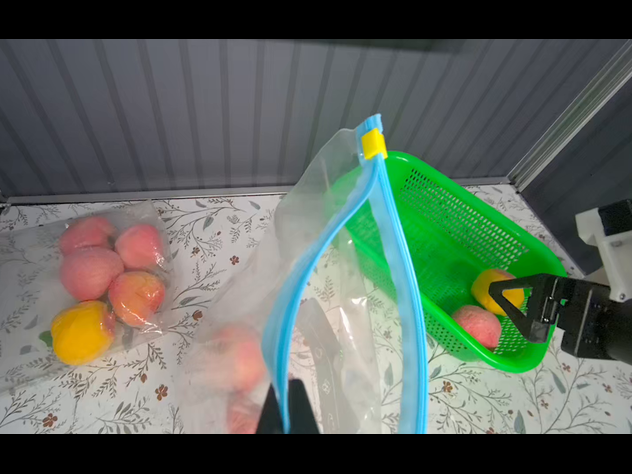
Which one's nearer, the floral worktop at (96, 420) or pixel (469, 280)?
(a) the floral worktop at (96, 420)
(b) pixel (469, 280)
a

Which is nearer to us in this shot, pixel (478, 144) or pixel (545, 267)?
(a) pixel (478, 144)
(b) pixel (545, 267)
b

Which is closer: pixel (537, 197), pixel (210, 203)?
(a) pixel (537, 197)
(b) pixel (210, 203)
b

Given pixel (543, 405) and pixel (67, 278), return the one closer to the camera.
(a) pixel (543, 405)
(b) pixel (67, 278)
b

